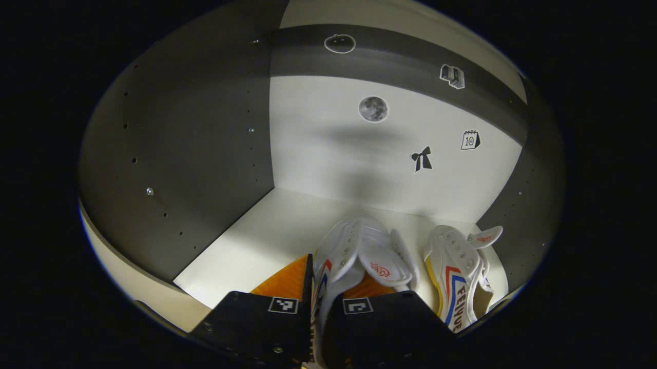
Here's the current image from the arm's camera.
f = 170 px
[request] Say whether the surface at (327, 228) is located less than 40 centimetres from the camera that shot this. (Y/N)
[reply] Y
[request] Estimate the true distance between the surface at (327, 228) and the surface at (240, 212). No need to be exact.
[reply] Approx. 14 centimetres
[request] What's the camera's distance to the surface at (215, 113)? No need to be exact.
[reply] Approx. 13 centimetres
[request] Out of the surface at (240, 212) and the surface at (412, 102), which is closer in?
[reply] The surface at (412, 102)
